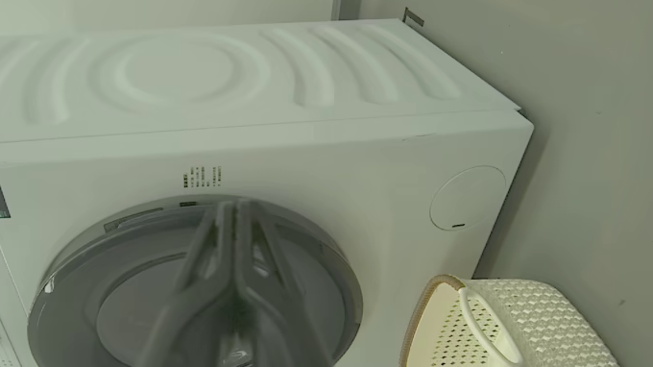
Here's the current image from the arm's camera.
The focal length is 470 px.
What's the depth to the machine near (223, 107)?
Answer: 57.6 cm
What is the distance between the camera and the surface at (79, 70)?
Answer: 59.7 cm
Estimate, in the real 3D scene, the distance from the machine near (223, 107) to the surface at (105, 90).
Answer: 15.7 cm
How far away from the viewer does the surface at (105, 90) sit?
Answer: 56.7 cm
Could you estimate how far the surface at (589, 84) is from the camera?
Answer: 57.8 cm
